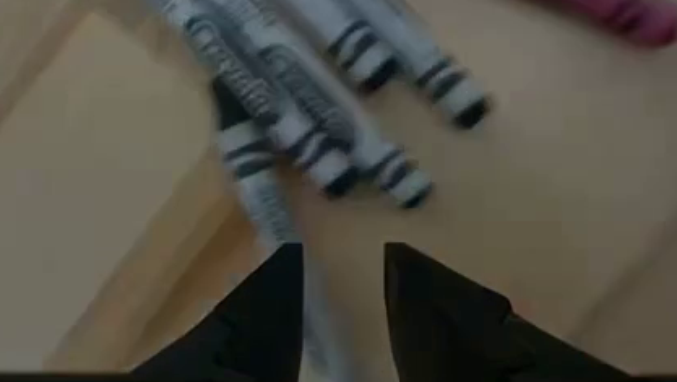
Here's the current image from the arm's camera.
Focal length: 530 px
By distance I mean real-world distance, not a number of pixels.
A straight line from pixel (x=526, y=138) to pixel (x=190, y=80) would be 8 cm long.
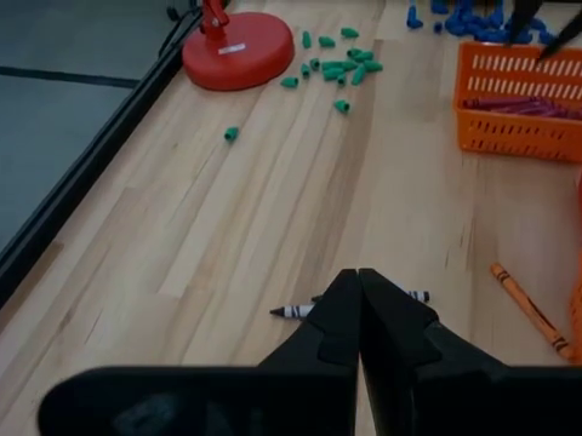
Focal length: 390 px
A straight line from pixel (x=130, y=118) to pixel (x=159, y=120) would be 3 cm long.
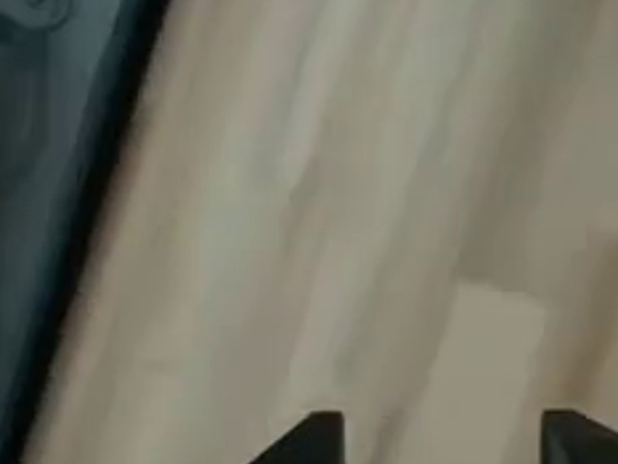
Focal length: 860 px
A straight line from pixel (x=327, y=27) to pixel (x=484, y=409) would be 19 cm long.
